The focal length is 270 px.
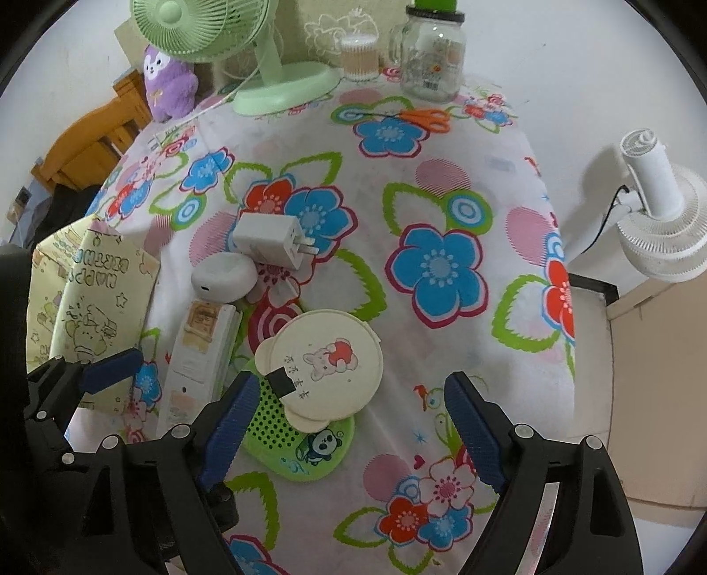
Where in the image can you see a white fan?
(658, 220)

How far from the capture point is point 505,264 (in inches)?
7.63

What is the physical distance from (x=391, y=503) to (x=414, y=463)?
33 mm

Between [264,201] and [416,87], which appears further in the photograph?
[416,87]

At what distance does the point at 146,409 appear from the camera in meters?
0.177

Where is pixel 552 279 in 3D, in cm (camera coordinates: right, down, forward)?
(17.1, -2.0, 18.5)

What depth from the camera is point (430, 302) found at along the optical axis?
0.189m

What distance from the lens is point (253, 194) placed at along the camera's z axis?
24.3 centimetres

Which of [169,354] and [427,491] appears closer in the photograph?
[427,491]

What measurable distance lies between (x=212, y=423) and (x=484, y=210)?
24.8 centimetres

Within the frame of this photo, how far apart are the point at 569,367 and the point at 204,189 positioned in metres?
0.396

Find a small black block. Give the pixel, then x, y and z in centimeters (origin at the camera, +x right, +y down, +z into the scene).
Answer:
[280,380], at (-4.4, 4.8, 16.1)

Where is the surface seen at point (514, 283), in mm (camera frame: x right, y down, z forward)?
(129, -15, 188)

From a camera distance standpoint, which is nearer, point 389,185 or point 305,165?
point 389,185

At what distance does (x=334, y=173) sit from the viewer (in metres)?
0.241

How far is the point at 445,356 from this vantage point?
17.5 cm

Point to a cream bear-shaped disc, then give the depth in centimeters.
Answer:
[327,358], 16.8 centimeters

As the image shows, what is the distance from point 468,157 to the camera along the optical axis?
0.784ft

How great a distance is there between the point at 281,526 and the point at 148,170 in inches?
18.94

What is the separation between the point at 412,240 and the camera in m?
0.207
